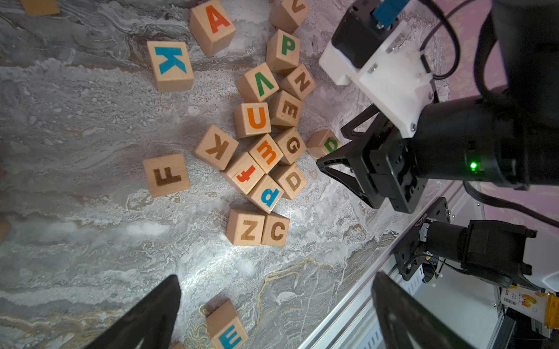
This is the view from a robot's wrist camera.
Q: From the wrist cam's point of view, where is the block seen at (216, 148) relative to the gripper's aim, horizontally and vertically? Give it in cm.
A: 6 centimeters left, then 2 centimeters up
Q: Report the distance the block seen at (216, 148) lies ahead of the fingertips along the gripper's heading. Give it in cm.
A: 11 centimeters
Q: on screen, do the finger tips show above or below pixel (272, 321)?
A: above
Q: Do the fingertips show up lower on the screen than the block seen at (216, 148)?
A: yes
